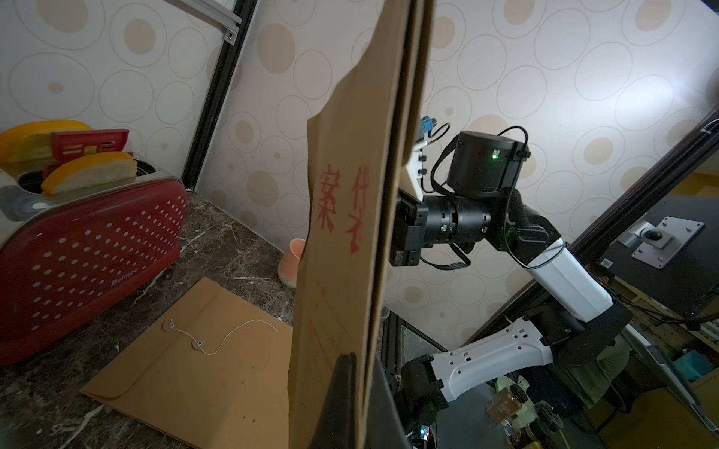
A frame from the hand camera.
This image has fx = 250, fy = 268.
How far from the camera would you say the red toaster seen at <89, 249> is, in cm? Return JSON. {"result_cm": 31.0}
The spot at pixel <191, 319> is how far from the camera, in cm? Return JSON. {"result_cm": 44.9}
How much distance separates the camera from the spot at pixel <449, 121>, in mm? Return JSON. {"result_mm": 628}
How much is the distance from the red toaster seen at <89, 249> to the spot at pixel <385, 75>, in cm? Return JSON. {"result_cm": 42.0}
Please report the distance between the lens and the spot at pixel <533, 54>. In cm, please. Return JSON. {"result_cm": 55.7}
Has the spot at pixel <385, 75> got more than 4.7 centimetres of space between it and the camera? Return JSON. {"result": true}
